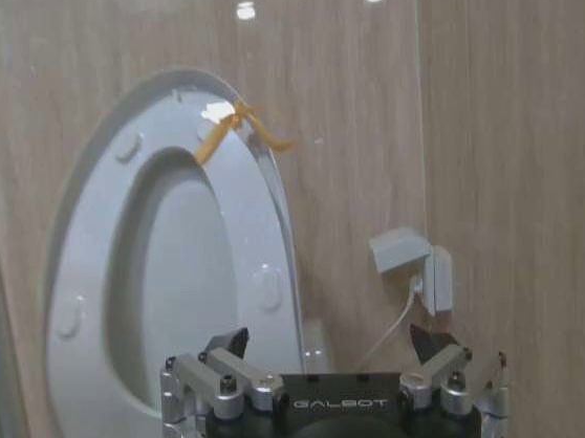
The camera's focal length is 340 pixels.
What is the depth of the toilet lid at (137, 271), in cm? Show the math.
True size ≈ 35.7 cm
Endpoints: (47, 281), (293, 255)
Size in pixels = √((293 − 47)² + (281 − 255)²) = 247 px
Distance = focal length × true size ÷ size in pixels = 340 × 35.7 ÷ 247 = 49.1 cm
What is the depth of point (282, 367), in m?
0.471
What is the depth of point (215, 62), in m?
0.779
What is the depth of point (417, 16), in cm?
77.7
